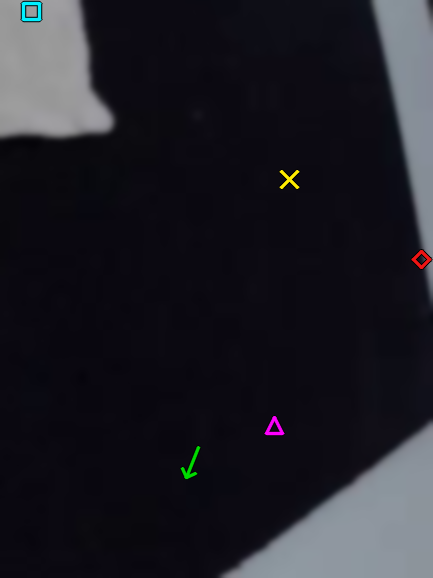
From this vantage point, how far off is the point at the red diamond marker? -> 86.2 cm
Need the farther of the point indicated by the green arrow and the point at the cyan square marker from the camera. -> the point indicated by the green arrow
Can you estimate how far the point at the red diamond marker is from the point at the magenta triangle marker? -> 34.6 cm
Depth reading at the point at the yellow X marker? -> 63.8 cm
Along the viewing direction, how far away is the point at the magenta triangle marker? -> 57.3 cm
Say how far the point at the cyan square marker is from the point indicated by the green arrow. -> 24.5 cm
